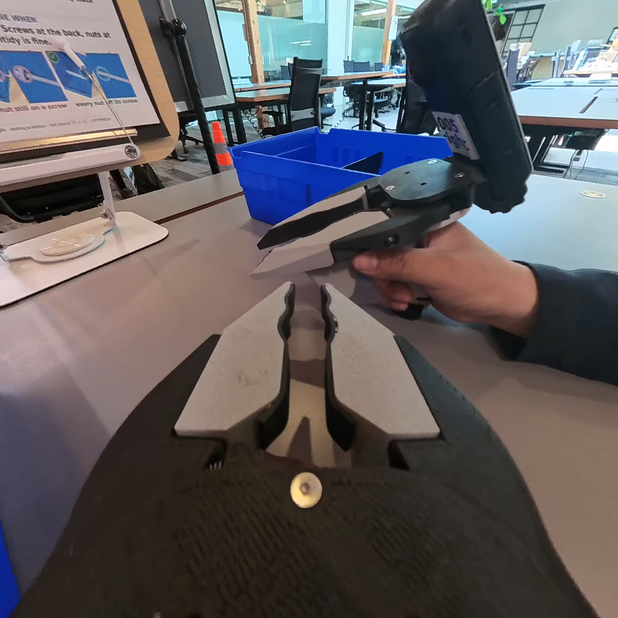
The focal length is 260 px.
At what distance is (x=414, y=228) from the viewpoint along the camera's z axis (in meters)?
0.15

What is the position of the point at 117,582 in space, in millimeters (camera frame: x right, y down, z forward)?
(-29, 41, 39)

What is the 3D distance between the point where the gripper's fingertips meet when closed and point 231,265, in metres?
0.21

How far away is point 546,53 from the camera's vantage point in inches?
186.93

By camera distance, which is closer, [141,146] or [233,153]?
[141,146]

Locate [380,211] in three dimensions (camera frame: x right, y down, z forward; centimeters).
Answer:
(4.7, -6.5, 17.2)

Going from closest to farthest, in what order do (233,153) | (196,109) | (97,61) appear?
(97,61) → (233,153) → (196,109)

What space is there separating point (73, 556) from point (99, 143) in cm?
36.6

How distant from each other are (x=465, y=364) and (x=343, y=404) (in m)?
0.18

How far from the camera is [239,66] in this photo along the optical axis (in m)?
4.92

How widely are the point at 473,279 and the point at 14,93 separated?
0.41 m

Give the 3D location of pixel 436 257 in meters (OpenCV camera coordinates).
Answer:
(0.088, -0.036, 0.179)

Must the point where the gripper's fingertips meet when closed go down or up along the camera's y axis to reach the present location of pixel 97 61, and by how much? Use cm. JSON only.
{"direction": "up", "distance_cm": 23.2}

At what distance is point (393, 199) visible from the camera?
0.17 metres

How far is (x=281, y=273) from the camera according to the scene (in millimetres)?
184

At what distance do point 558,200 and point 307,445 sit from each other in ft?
1.93

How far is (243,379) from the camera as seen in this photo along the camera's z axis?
7.7cm

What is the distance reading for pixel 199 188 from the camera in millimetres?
562

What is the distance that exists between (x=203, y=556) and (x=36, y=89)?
1.269 feet

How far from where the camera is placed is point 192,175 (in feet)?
10.66

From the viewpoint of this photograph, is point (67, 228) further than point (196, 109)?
No

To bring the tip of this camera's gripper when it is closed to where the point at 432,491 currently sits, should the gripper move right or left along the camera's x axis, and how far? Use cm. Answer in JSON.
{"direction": "right", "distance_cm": 2.4}

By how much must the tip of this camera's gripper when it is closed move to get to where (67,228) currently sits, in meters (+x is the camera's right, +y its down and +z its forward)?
(-0.390, -0.116, 0.266)

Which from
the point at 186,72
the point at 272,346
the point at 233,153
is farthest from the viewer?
the point at 186,72

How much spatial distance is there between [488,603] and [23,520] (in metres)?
0.23

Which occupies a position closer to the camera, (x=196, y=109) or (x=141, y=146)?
(x=141, y=146)

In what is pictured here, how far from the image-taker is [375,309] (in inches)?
10.37
